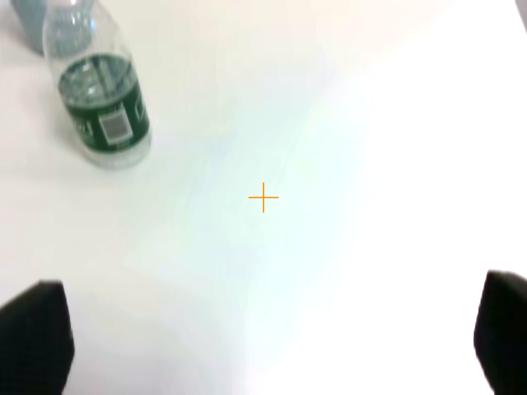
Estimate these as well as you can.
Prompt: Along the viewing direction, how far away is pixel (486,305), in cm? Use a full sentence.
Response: From where the picture was taken, pixel (486,305) is about 11.8 cm away.

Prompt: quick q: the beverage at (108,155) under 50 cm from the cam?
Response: yes

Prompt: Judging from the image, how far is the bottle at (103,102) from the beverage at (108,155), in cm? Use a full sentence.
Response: Measured point to point, the bottle at (103,102) and the beverage at (108,155) are 5.5 cm apart.

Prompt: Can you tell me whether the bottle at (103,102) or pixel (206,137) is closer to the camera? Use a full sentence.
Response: Comparing how far the bottle at (103,102) and pixel (206,137) are from the camera, the nearer is the bottle at (103,102).

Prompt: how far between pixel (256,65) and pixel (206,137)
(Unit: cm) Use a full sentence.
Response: A string stretched from pixel (256,65) to pixel (206,137) would measure 10.4 cm.

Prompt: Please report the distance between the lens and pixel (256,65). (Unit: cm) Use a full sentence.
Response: Looking through the camera, pixel (256,65) is about 48.4 cm away.

